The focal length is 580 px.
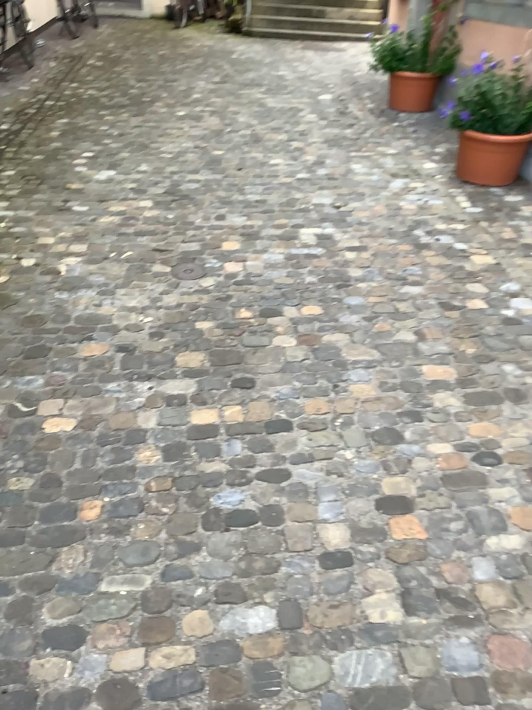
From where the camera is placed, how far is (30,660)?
1.43 meters

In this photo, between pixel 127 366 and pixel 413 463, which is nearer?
pixel 413 463

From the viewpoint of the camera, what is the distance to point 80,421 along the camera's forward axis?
2109 mm

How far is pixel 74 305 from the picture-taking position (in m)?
2.74

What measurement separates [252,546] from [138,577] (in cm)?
33

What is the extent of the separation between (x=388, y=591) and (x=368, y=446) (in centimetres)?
55

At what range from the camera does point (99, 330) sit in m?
2.58

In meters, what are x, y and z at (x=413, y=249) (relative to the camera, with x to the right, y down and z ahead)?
(0.84, -0.55, 3.28)

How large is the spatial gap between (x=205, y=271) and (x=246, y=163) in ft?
5.48

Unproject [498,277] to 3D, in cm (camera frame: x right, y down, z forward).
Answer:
(123, -37, 304)

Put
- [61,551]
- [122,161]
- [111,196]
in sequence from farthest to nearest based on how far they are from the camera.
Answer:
[122,161]
[111,196]
[61,551]

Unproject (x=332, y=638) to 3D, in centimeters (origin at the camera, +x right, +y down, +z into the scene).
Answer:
(17, 74, 148)

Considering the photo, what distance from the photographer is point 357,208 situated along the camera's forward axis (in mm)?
3738

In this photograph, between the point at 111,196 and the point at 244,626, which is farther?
the point at 111,196

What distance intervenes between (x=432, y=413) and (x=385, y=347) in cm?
44

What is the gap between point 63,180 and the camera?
13.3 feet

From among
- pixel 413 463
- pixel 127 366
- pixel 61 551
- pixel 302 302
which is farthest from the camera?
pixel 302 302

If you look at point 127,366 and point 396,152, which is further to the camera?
point 396,152

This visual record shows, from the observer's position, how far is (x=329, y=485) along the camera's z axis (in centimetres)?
189

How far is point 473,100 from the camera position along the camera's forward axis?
13.1 feet

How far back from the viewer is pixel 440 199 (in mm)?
3904

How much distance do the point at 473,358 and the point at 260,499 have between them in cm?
118

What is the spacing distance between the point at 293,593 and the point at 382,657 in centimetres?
28
